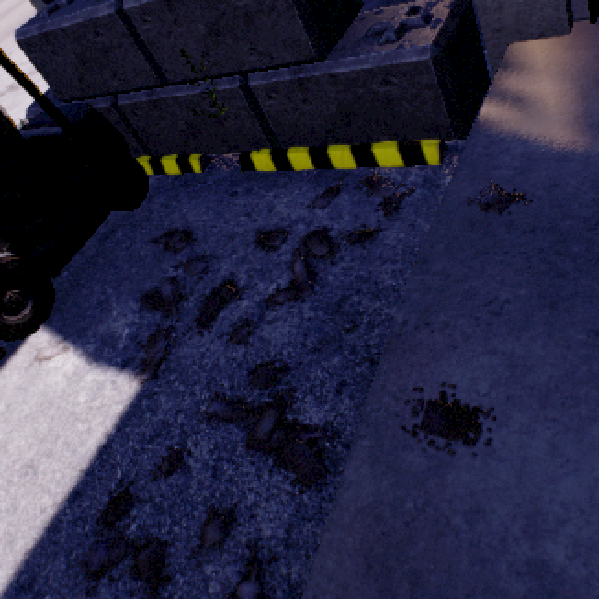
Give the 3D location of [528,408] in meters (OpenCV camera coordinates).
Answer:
(1.09, 0.50, 2.88)

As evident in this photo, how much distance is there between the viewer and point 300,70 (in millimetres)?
5100

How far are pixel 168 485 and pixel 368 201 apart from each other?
2634 mm

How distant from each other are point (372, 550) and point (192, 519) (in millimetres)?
1215

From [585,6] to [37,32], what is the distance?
18.2 feet

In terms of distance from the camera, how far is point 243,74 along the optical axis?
5.47 m

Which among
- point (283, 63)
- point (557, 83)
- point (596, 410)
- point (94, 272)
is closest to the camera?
point (596, 410)

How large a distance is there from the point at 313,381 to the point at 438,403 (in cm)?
102

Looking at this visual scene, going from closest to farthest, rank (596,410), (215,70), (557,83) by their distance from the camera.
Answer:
(596,410)
(557,83)
(215,70)

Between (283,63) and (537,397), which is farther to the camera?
(283,63)

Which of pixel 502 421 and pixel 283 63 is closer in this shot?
pixel 502 421

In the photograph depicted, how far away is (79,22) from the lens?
5.79 metres

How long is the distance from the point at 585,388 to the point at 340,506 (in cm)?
131

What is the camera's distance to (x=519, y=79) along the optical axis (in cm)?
446

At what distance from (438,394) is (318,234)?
2.09 meters

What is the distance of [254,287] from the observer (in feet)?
15.6

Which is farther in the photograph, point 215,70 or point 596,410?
point 215,70

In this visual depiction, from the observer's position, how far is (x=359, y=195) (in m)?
4.97

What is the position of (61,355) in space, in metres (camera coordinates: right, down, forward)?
(-2.07, 0.45, 5.22)

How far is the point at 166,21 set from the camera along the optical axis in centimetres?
526

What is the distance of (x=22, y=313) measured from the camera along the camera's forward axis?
5563mm

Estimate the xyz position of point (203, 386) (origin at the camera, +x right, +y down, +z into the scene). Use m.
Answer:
(-0.69, 0.59, 4.28)

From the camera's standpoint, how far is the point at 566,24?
4.52m
